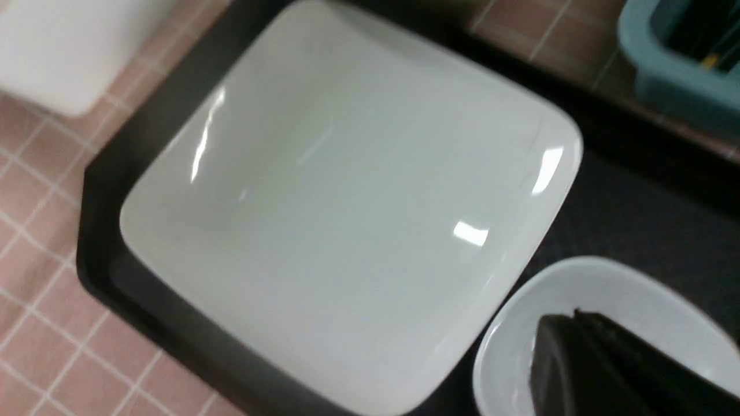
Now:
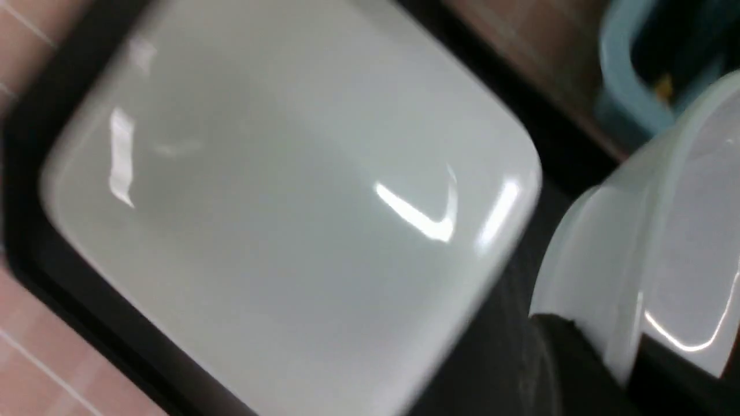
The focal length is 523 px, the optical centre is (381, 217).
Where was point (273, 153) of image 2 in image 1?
[275, 136]
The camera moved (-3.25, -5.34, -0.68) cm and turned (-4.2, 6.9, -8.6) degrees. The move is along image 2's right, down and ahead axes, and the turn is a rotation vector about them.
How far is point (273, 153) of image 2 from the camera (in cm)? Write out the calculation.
Same point in image 1: (275, 136)
Lens distortion: small
Without the rotation = (275, 136) rotated by (4.2, -6.9, 8.6) degrees = (223, 72)
Shift in y = 72 - 153 = -81 px
Pixels from centre = 72 - 217 = -145 px
Depth = (focal length * move down - pixels from centre * move ahead) / shift = (523 * (-5.34) - (-145) * (-0.68)) / (-81) = (-2792.82 - 98.6) / (-81) = -2891.42 / (-81) = 35.7 cm
